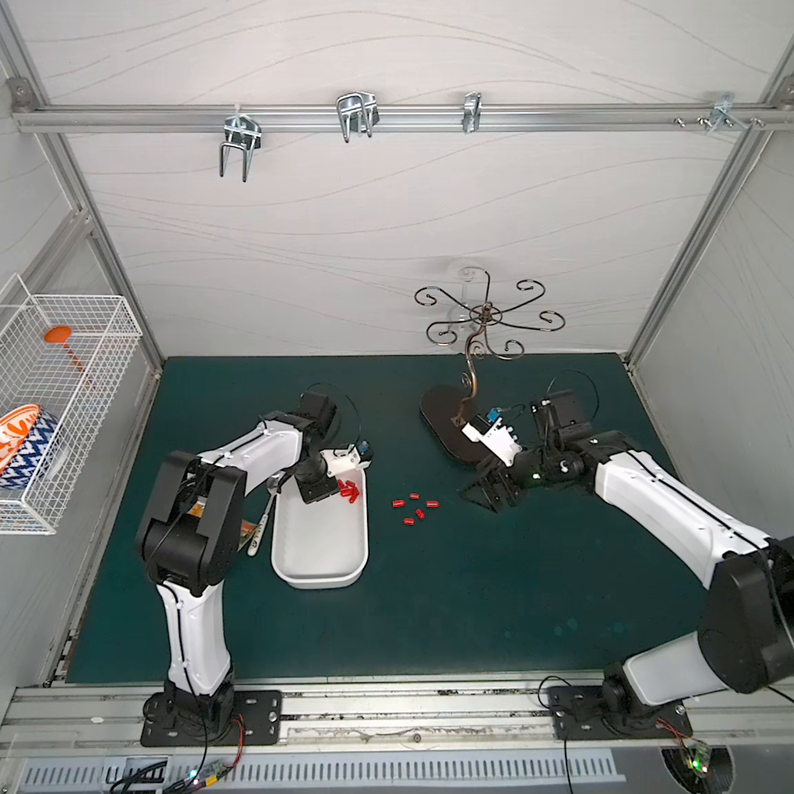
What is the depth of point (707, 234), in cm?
98.6
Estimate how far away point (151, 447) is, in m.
1.08
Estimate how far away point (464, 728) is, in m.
0.74
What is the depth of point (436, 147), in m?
0.88
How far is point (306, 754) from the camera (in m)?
0.73
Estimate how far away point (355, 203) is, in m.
0.95
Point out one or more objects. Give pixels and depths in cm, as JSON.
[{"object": "double prong metal hook", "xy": [243, 131], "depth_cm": 79.4}, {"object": "orange spoon in basket", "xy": [60, 334], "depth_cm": 80.9}, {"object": "right round black fan", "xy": [707, 770], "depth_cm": 72.8}, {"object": "orange blue patterned bowl", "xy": [9, 457], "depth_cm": 58.2}, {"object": "looped metal hook", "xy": [359, 111], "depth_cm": 77.9}, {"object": "metal spoon", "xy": [251, 548], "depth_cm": 91.6}]
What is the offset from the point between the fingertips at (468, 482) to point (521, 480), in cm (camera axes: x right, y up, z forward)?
6.2, 1.8, -9.6
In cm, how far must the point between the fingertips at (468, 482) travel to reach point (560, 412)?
22.2
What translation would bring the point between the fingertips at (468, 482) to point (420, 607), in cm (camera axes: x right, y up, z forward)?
-8.0, -21.9, 1.8
